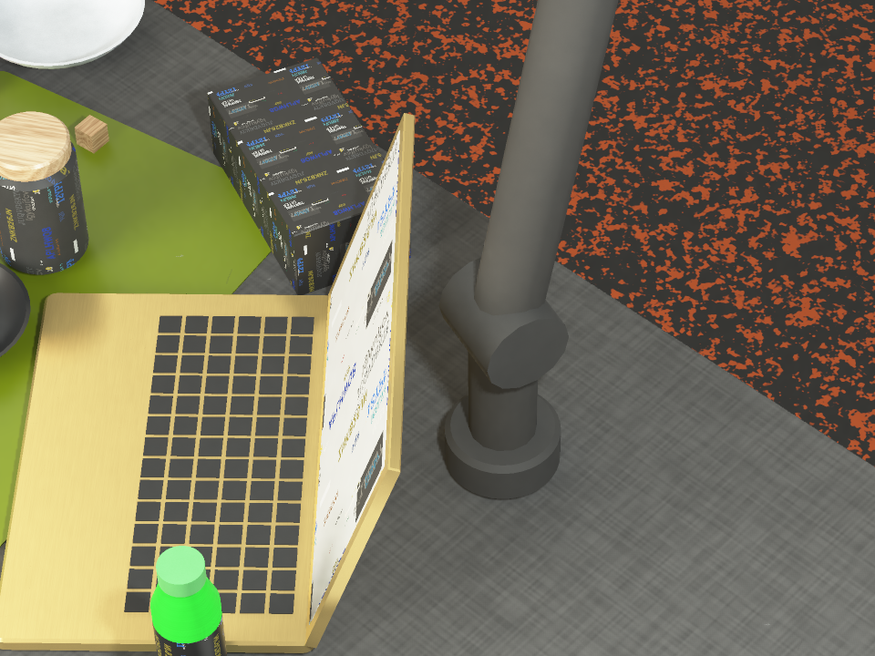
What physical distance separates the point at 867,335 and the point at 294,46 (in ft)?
2.708

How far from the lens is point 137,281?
206.0 cm

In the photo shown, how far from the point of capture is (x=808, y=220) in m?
3.285

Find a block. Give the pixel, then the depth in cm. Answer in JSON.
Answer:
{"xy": [91, 134], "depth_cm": 214.0}

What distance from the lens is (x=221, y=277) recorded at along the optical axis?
2062 mm

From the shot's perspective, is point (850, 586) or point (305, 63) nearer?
point (850, 586)

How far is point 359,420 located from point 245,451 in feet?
0.495

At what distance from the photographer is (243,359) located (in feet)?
6.529

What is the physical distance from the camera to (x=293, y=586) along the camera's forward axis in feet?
6.086

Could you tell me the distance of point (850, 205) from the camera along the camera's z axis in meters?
3.302

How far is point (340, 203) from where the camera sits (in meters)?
2.023

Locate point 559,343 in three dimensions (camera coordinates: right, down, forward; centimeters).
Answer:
(7.9, 1.0, 183.1)

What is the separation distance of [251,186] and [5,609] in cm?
39.6

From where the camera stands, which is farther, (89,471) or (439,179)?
(439,179)

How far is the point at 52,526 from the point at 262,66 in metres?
1.649

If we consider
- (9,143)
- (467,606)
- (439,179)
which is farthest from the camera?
(439,179)

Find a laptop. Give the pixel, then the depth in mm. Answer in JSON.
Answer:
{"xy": [212, 447], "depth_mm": 1936}

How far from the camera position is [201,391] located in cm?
197.2

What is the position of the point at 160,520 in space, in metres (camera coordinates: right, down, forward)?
(-0.186, 0.130, 1.895)
